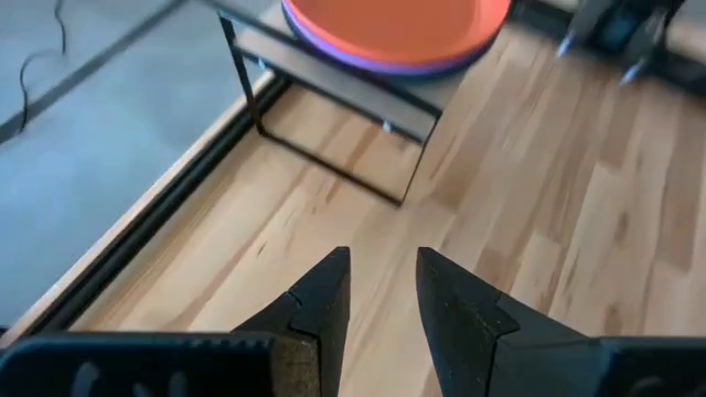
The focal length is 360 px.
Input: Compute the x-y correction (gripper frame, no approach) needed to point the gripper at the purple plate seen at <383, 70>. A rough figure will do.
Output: Right 1cm / up 6cm
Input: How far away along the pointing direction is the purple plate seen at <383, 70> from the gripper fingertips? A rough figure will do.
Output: Approximately 19cm
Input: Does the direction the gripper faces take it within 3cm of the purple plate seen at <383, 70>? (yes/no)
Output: No
